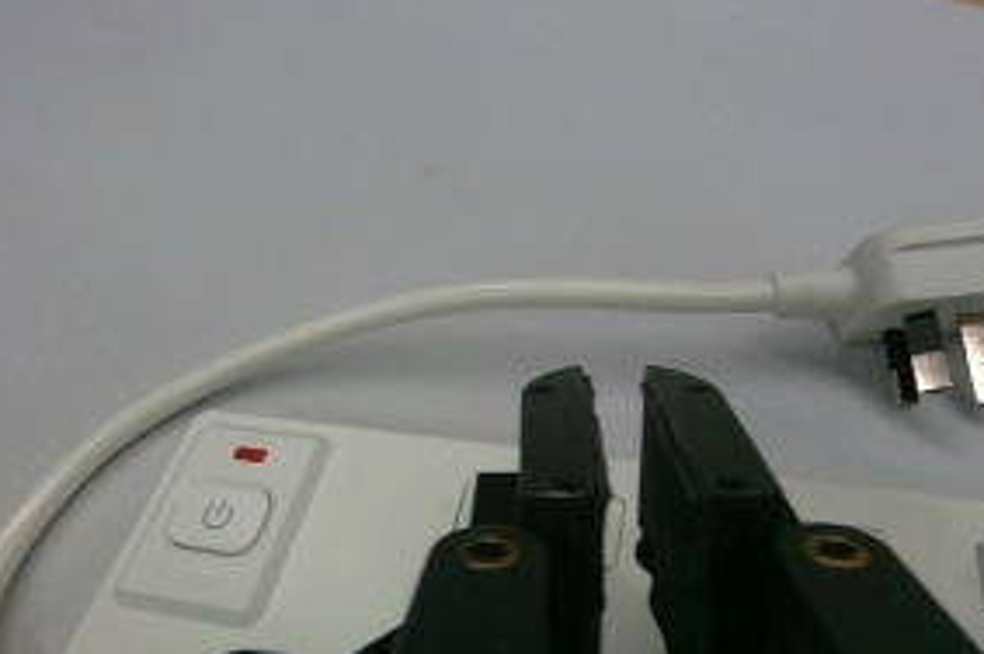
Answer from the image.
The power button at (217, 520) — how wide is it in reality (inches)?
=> 0.5 inches
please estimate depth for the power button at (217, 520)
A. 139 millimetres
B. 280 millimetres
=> A.
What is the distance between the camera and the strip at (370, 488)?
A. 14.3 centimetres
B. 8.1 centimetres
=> A.
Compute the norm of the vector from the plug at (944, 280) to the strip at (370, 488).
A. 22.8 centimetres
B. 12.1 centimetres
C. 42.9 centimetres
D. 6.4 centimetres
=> B.
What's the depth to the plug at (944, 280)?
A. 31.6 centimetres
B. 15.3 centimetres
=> B.
